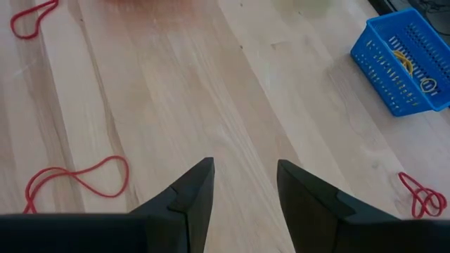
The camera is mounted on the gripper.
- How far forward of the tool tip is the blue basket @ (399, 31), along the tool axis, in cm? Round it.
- 31 cm.
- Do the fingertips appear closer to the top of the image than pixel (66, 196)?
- Yes.
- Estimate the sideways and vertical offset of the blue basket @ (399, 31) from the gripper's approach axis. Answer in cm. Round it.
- 27 cm right and 7 cm up.
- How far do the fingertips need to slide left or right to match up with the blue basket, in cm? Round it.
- 27 cm right.
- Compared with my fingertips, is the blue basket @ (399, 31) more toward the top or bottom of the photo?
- Top.
